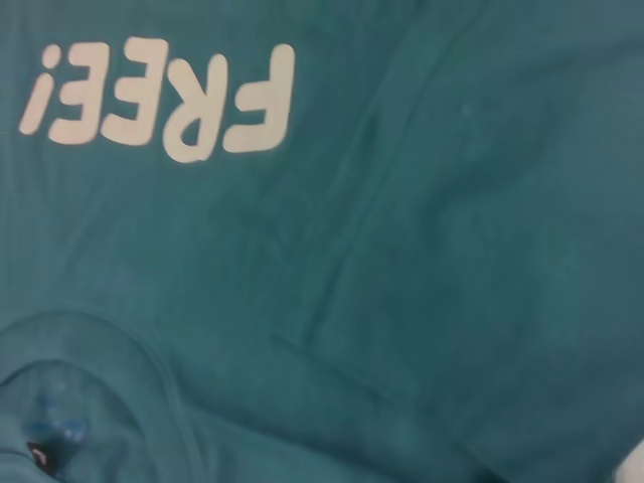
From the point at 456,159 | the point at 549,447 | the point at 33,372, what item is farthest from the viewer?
the point at 33,372

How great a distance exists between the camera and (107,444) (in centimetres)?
27.6

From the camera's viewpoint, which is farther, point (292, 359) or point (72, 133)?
point (72, 133)

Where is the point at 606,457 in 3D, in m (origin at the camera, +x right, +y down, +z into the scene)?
(0.083, 0.064, 0.184)

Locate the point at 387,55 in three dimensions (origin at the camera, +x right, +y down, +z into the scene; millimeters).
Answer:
(24, -76, 247)

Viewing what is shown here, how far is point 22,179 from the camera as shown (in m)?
0.336

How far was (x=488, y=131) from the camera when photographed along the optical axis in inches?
8.69

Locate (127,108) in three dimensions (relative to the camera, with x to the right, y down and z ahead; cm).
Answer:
(-10.1, -6.9, 31.0)

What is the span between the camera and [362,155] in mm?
243

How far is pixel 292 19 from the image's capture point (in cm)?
27.2

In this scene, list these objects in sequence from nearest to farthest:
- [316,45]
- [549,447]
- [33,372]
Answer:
[549,447] < [316,45] < [33,372]

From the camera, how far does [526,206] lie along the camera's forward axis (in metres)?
0.208

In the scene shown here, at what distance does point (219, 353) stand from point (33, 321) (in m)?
0.116

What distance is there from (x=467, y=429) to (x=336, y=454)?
0.050 m

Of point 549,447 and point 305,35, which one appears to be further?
point 305,35

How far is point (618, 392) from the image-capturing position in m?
0.186

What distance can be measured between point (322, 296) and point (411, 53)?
10.2cm

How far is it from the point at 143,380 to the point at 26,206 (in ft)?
0.417

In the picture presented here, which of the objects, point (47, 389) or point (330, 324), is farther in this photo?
point (47, 389)

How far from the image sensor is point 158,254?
0.929ft

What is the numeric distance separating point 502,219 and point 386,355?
0.064 metres

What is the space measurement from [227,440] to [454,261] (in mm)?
116

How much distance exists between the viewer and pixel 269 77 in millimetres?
272
